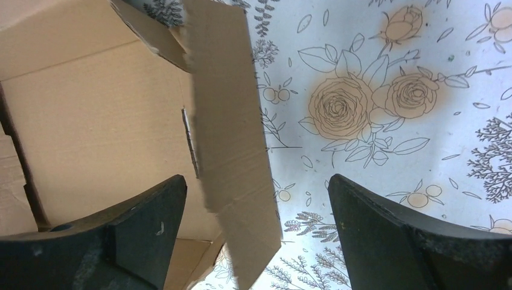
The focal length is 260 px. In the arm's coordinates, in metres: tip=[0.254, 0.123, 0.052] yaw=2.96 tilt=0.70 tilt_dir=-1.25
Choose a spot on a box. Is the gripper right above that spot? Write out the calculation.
Box: at (105, 113)
Where the gripper would land: (282, 156)
Gap right in the image ≈ -0.171 m
Gap up in the image ≈ 0.024 m
Image right, in the arm's axes = (cos(yaw), sin(yaw)) = (cos(2.96), sin(2.96)) = (-0.984, 0.181)
Image up, in the arm's axes = (-sin(yaw), cos(yaw)) = (-0.181, -0.984)
Move = gap right × image right + gap up × image up = -0.171 × (-0.984, 0.181) + 0.024 × (-0.181, -0.984) = (0.164, -0.055) m
New position = tip + move = (0.254, 0.123) + (0.164, -0.055) = (0.418, 0.068) m
Distance to move = √(0.164² + (-0.055)²) = 0.173 m
Lined up (within 0.02 m)? 0.173 ≥ 0.02, so no
